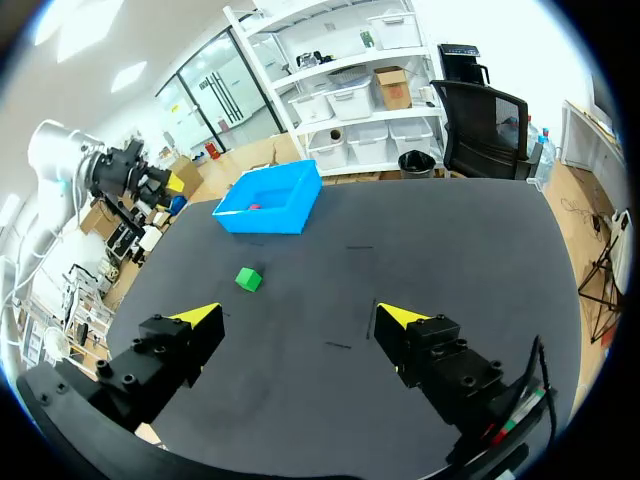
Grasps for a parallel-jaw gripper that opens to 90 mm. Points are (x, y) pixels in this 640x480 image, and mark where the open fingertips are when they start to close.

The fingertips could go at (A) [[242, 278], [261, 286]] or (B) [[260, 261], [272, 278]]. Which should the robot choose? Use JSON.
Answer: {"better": "A", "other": "misses"}

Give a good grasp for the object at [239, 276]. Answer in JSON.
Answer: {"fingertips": [[233, 287], [270, 278]]}

